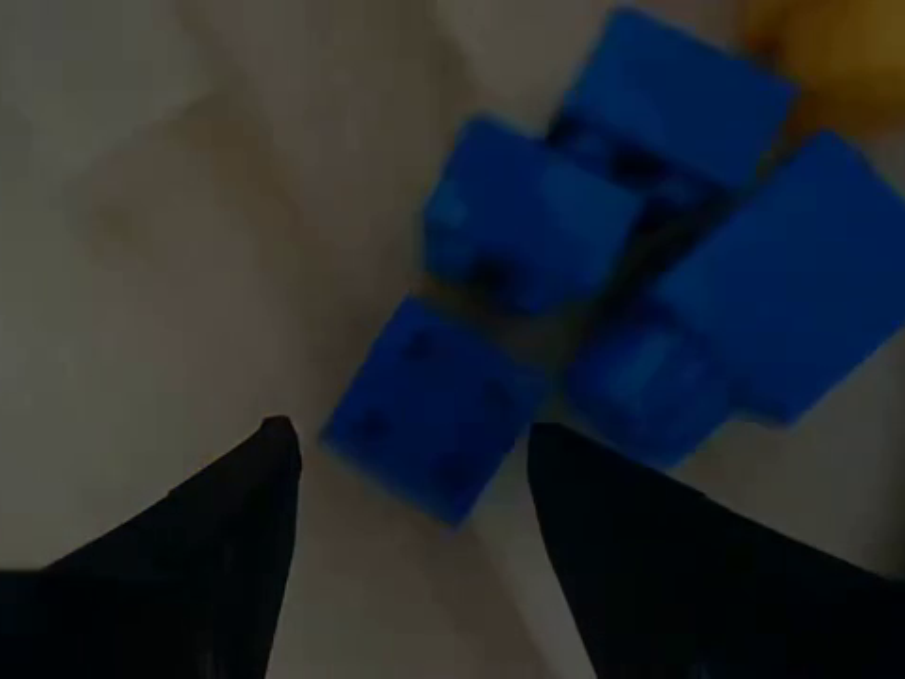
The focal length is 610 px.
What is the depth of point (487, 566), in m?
0.130
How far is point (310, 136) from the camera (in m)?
0.131
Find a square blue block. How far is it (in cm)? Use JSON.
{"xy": [826, 263], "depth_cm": 9.3}
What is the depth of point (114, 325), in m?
0.136
